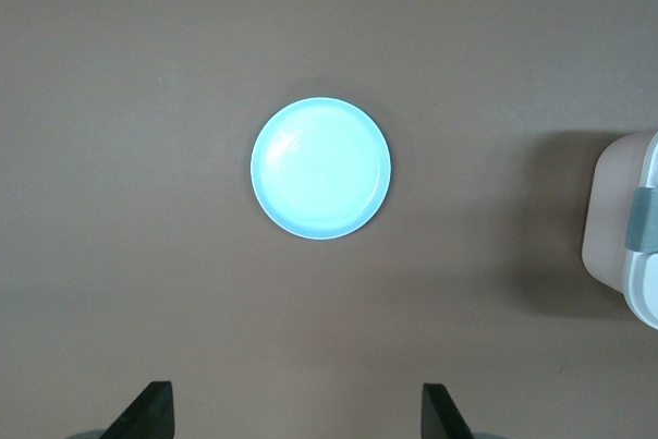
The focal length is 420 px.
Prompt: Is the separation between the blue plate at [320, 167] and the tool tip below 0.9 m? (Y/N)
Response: Y

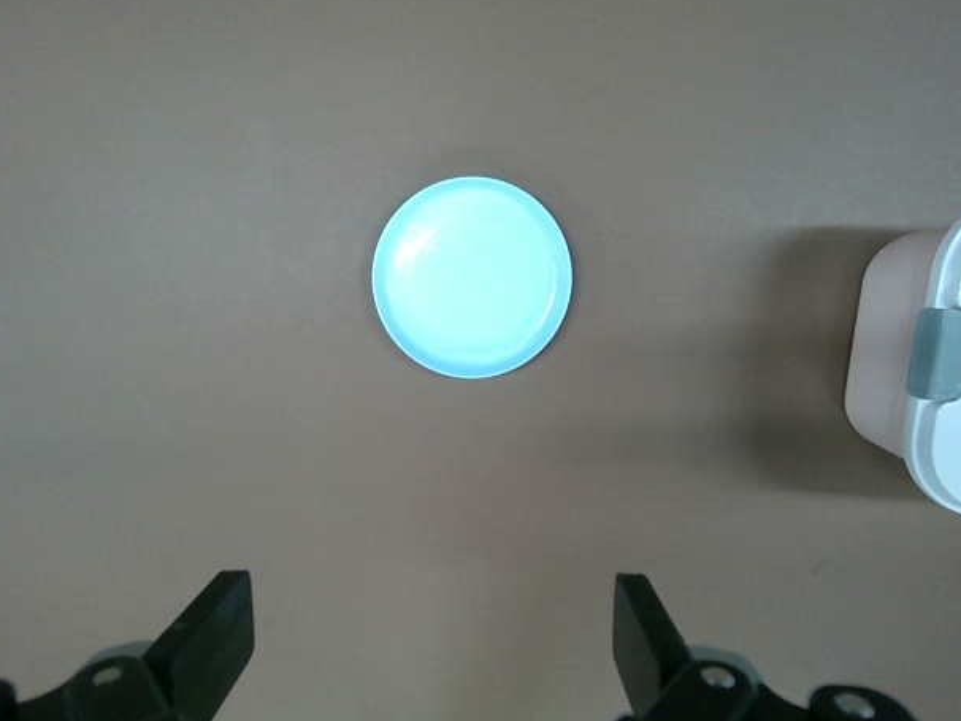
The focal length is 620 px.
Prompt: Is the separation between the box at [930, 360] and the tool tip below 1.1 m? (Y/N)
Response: Y

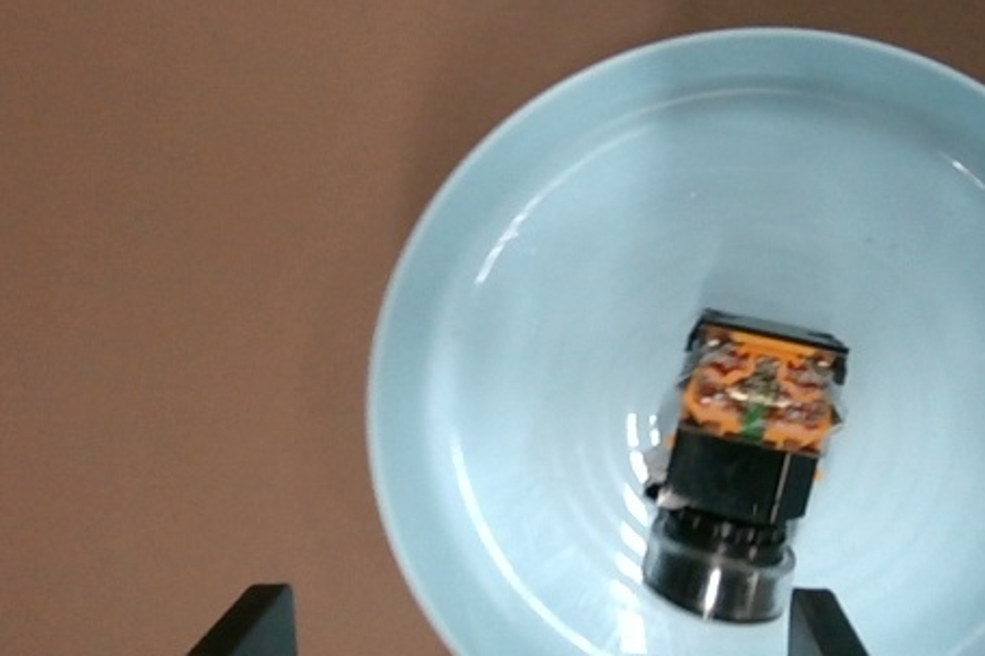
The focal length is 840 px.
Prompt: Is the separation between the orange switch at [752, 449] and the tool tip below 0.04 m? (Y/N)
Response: N

